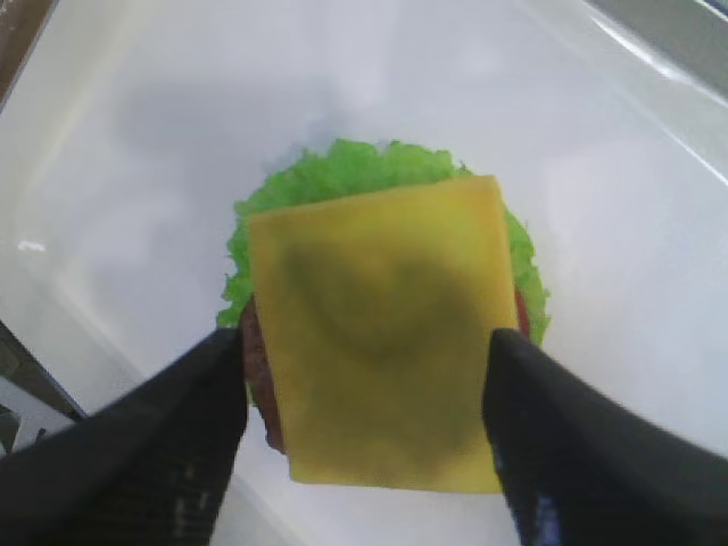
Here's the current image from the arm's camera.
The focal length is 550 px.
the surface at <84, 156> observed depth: 255mm
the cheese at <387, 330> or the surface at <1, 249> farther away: The surface at <1, 249>
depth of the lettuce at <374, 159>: 193mm
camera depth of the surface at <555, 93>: 191mm
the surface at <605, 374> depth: 193mm
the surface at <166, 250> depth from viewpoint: 245mm
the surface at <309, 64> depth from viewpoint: 217mm
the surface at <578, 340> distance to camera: 195mm
